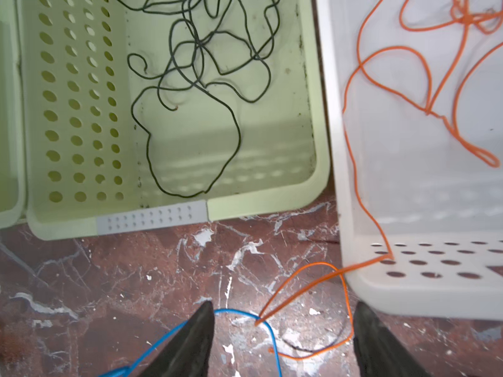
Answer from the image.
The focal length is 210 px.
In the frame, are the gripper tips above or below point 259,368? above
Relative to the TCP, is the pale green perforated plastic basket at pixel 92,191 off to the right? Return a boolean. false
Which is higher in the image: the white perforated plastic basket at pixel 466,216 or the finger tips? the white perforated plastic basket at pixel 466,216
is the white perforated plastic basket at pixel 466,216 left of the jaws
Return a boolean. false
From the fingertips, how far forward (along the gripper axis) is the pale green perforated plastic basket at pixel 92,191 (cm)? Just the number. 10.0
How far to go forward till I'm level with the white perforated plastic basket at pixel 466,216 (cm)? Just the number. 6.6
